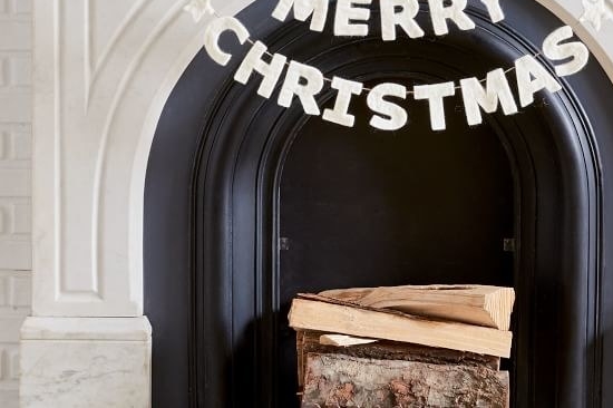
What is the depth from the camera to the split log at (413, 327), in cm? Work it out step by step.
Edges: (289, 311), (511, 341)
Actual span across the line of sight ≈ 39.4 cm
Span in pixels = √((511 − 289)² + (341 − 311)²) = 224 px
Focal length ≈ 2410 px
Depth = focal length × actual span ÷ span in pixels = 2410 × 39.4 ÷ 224 = 423.9 cm
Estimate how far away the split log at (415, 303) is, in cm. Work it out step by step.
Edges: (319, 291), (510, 319)
Actual span across the line of sight ≈ 34.2 cm
Span in pixels = √((510 − 319)² + (319 − 291)²) = 193 px
Depth = focal length × actual span ÷ span in pixels = 2410 × 34.2 ÷ 193 = 427.1 cm
